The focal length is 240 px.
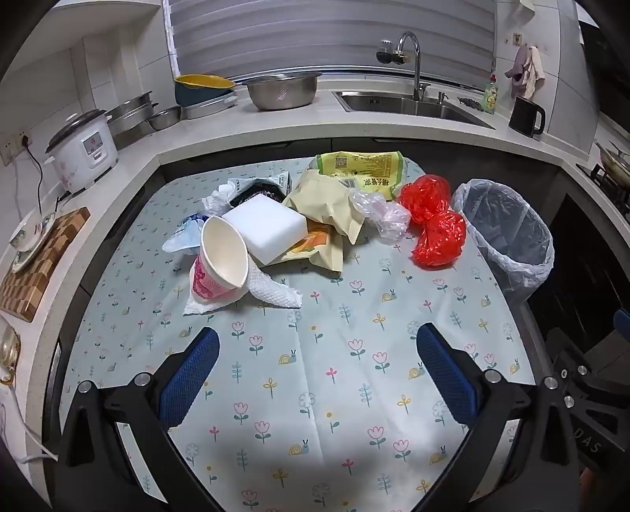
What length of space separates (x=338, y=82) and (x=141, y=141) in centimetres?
88.9

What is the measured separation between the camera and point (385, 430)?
0.178 metres

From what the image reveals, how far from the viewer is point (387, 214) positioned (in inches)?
12.71

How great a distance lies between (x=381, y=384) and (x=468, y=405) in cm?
17.2

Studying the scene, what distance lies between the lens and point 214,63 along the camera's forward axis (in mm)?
799

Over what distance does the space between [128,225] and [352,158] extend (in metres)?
0.509

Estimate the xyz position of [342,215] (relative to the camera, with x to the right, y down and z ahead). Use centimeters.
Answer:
(3.3, -5.0, 29.3)

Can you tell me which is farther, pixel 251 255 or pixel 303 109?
pixel 303 109

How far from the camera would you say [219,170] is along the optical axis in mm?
558

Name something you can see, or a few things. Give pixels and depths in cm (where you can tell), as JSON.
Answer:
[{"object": "wooden board", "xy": [44, 260]}, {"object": "white paper towel", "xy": [272, 290], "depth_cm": 27.2}, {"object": "yellow-green snack bag", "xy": [365, 167], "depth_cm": 39.1}, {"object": "black kettle", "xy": [525, 117]}, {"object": "tipped paper cup", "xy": [220, 260], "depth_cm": 24.2}, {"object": "white foam block", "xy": [268, 230], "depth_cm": 27.5}]

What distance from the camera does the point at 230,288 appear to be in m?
0.244

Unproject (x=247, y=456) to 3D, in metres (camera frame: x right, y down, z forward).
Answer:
(-0.065, 0.191, 0.166)

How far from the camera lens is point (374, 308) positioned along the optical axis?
0.888ft

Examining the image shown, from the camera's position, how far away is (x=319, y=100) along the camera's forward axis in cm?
75.0

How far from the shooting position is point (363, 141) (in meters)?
0.585

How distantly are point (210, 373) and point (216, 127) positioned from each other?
68.8cm

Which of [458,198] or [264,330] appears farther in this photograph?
[458,198]
